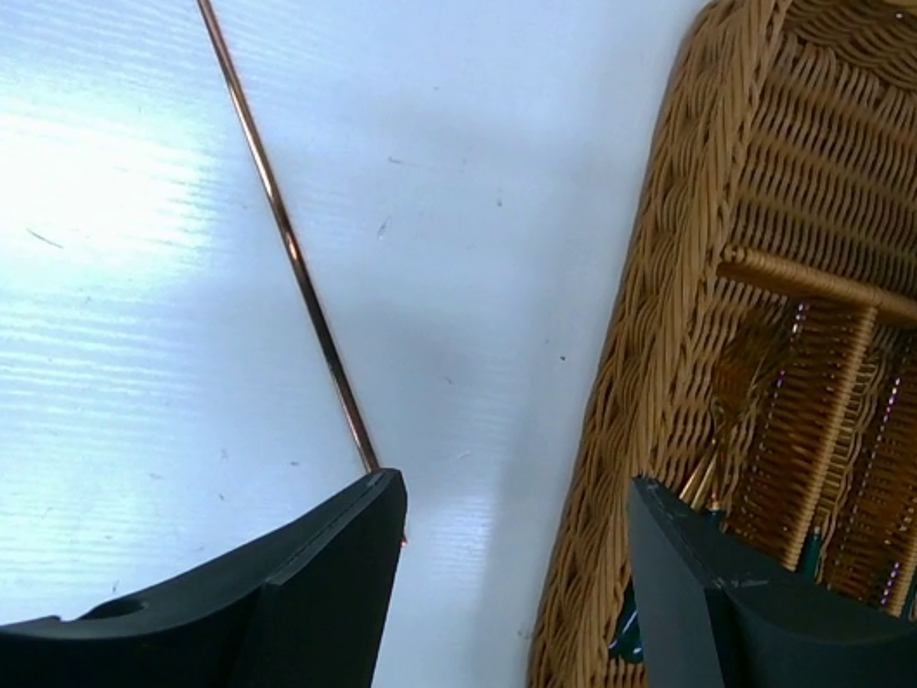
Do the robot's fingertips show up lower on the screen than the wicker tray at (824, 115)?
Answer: Yes.
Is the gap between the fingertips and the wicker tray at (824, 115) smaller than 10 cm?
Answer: No.
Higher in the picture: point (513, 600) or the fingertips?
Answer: The fingertips.
